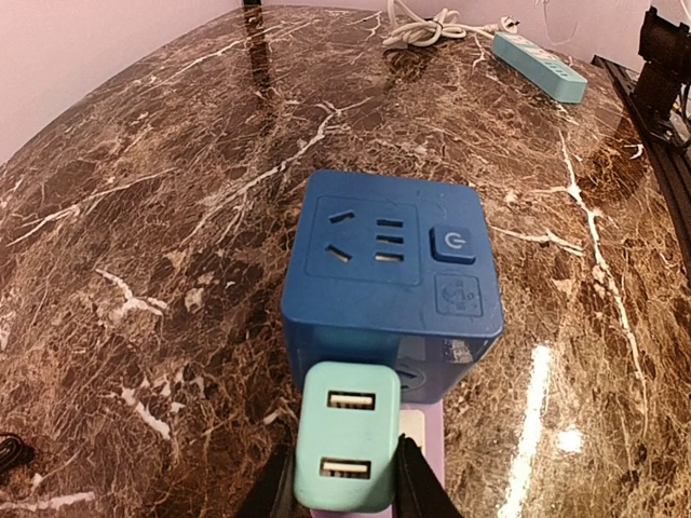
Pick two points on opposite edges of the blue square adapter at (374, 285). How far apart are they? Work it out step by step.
Physical size ≈ 5.8 cm
Edges: (287, 274), (500, 303)
Apparent size = √((500 − 287)² + (303 − 274)²) = 215 px
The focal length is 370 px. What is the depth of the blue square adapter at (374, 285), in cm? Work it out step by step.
Distance = focal length × physical size ÷ apparent size = 370 × 5.8 ÷ 215 = 10.0 cm
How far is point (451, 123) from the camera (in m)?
0.311
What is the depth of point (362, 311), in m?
0.091
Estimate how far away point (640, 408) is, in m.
0.149
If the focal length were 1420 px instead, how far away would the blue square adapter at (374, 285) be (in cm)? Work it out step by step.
Distance = focal length × physical size ÷ apparent size = 1420 × 5.8 ÷ 215 = 38.3 cm
